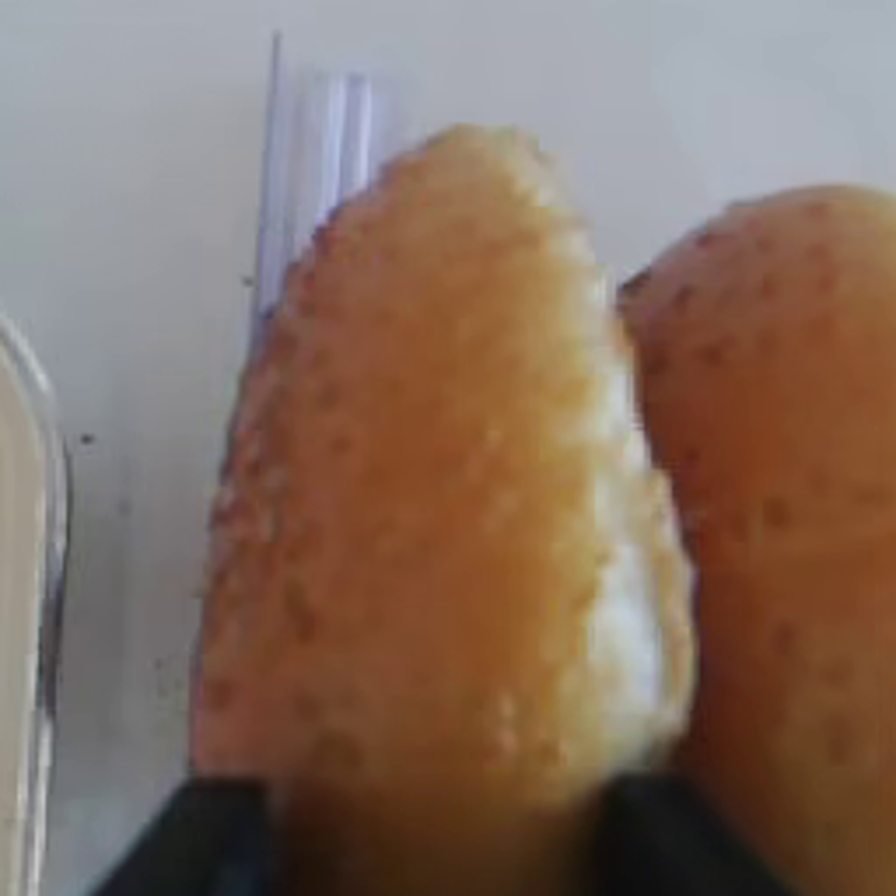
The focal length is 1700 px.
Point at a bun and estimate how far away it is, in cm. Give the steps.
Position in the image: (446, 624)
Opposite edges: (200, 656), (683, 707)
Size in the image = sqrt((683 - 200)^2 + (707 - 656)^2) = 486 px
Physical size: about 3.4 cm
Depth = focal length * physical size / size in the image = 1700 * 3.4 / 486 = 11.9 cm
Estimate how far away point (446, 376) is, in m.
0.114
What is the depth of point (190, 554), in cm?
21.0
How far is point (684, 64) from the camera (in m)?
0.204
